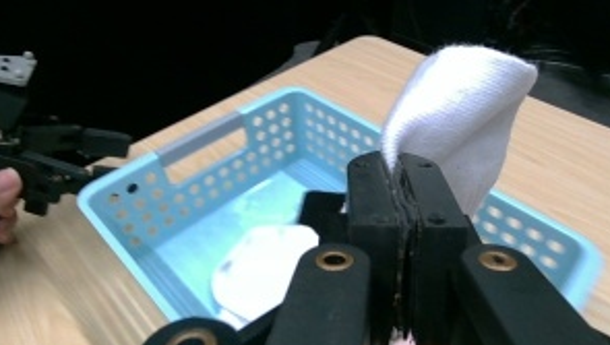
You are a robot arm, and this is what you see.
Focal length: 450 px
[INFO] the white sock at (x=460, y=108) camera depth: 12.1 centimeters
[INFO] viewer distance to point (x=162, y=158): 36.5 centimeters
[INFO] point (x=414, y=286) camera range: 7.8 centimeters
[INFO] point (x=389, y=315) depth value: 8.2 centimeters
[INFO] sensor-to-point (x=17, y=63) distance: 35.0 centimeters
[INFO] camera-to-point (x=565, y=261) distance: 27.7 centimeters
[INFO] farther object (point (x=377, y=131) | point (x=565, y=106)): point (x=565, y=106)
